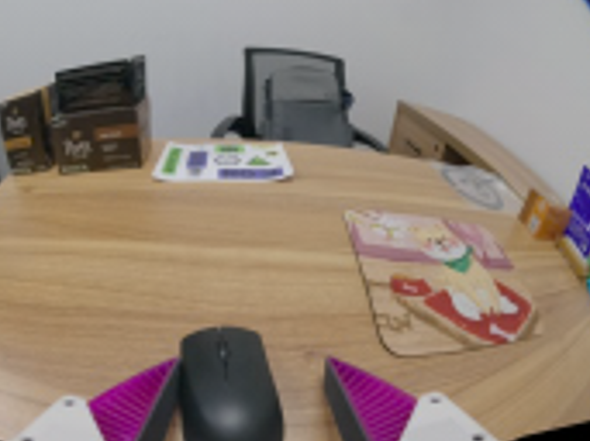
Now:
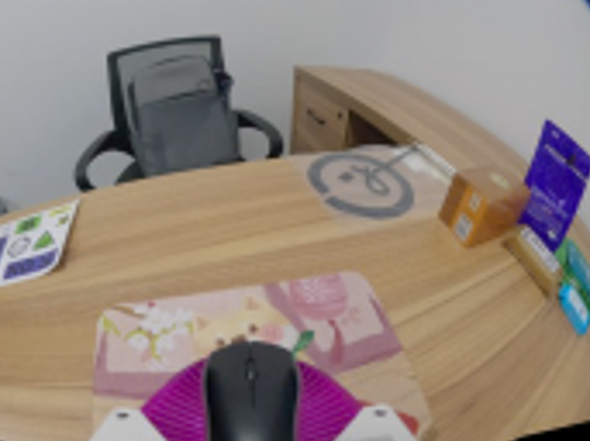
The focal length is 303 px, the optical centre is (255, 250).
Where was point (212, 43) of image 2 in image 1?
[336, 63]
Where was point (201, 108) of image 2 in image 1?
[326, 116]
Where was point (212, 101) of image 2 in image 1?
[335, 112]
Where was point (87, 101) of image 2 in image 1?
[203, 87]
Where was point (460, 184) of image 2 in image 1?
[533, 194]
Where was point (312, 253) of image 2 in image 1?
[459, 213]
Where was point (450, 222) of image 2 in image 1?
[525, 220]
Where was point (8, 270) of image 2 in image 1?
[222, 173]
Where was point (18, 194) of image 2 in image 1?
hidden
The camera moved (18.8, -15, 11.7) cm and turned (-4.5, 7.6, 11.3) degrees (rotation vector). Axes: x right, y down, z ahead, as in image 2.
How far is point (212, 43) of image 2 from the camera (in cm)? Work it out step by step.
In image 1: (336, 63)
Lens distortion: too large to triangulate
Depth by eye ≈ 89.6 cm
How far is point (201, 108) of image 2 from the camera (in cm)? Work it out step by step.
In image 1: (326, 116)
Lens distortion: too large to triangulate
Depth by eye ≈ 86.6 cm
